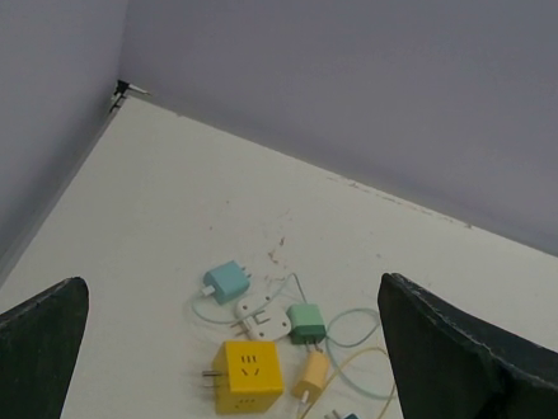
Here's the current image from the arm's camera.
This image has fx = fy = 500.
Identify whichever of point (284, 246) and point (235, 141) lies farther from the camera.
point (235, 141)

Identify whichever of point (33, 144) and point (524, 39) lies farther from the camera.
point (524, 39)

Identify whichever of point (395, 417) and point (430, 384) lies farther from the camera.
point (395, 417)

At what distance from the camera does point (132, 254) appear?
628 mm

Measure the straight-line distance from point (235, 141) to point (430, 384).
764 mm

